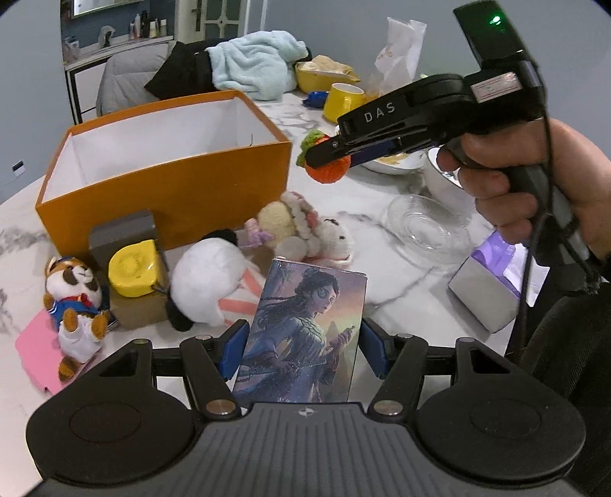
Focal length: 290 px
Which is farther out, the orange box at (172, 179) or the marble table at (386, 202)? marble table
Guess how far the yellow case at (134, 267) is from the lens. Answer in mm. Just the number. 224
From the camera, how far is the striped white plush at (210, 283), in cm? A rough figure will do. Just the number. 23
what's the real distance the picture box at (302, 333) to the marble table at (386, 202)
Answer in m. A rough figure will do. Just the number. 0.38
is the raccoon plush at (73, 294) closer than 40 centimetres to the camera Yes.
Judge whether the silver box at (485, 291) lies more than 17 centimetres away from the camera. Yes.
